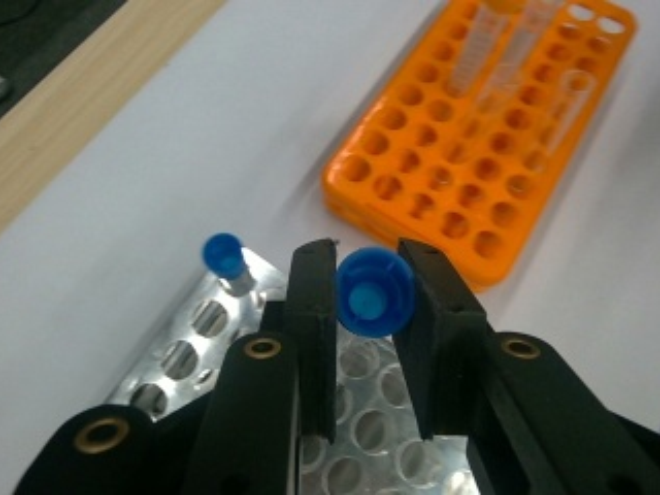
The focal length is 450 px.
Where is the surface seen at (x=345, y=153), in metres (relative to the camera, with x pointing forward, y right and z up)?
(0.278, 0.009, 0.058)

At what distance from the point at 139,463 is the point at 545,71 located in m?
0.34

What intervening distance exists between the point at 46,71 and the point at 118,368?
126.3 centimetres

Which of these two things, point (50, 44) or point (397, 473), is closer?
point (397, 473)

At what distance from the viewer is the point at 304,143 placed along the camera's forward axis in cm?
33.8

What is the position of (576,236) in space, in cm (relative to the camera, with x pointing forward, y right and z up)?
(31.5, 17.2, 0.8)

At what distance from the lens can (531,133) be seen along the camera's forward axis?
286mm

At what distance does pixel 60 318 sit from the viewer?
0.29 metres

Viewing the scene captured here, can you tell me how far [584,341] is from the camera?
0.949 ft

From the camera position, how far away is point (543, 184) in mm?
274

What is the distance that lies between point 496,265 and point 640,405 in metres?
0.13

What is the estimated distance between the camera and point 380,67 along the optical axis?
364mm

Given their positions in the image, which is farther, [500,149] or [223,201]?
[223,201]

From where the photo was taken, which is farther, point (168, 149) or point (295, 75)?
point (295, 75)

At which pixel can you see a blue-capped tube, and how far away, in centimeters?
(374, 295), 9.2 centimeters

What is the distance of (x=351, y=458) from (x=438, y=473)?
0.04 metres

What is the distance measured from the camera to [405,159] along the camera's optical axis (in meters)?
0.28

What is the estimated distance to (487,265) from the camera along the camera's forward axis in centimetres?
25.5
